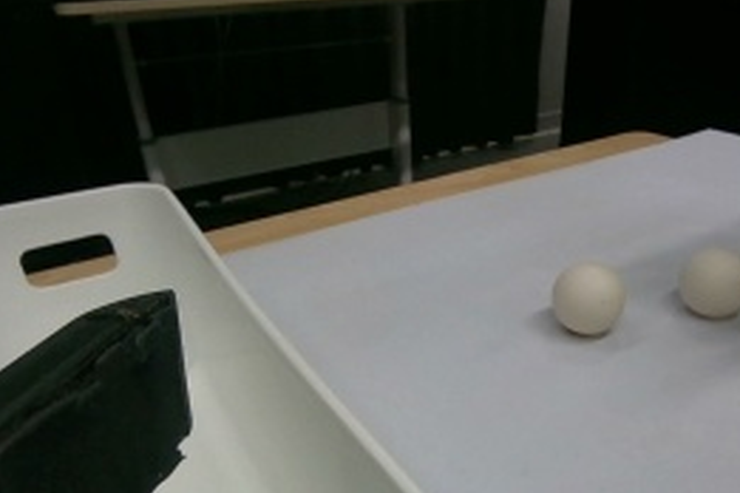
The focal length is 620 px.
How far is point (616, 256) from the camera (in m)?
0.434
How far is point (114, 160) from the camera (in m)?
1.866
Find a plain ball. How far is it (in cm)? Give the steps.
Location: (588, 287)
Opposite edges: (555, 281), (619, 313)
Apparent span = sqrt((619 - 555)^2 + (313 - 281)^2) = 72 px
Physical span ≈ 3.7 cm
Distance = focal length * physical span / apparent span = 620 * 3.7 / 72 = 31.9 cm
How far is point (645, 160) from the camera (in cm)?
61.9
